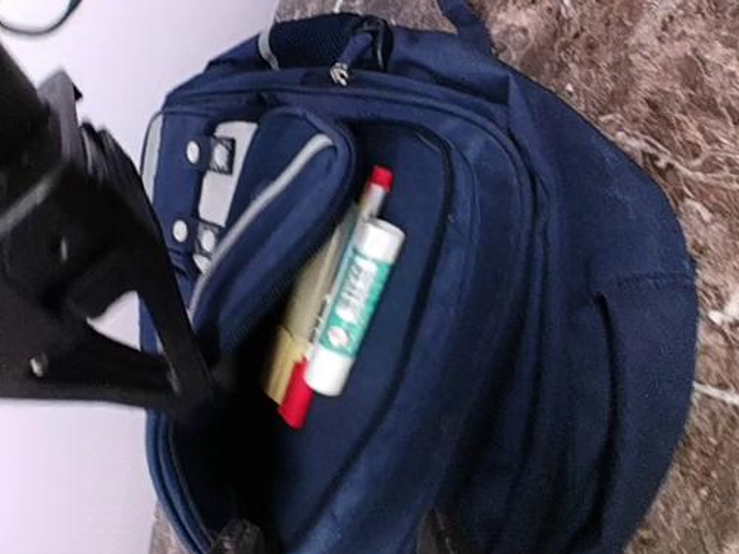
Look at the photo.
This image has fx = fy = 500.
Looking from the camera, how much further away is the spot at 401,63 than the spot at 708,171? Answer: I'd say 6.7 centimetres.
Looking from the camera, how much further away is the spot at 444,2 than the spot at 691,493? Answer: I'd say 15.2 centimetres.
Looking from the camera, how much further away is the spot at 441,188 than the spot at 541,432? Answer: I'd say 3.0 centimetres.
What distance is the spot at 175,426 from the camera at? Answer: Estimated at 17.4 centimetres.
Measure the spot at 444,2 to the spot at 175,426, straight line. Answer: ~33.0 centimetres
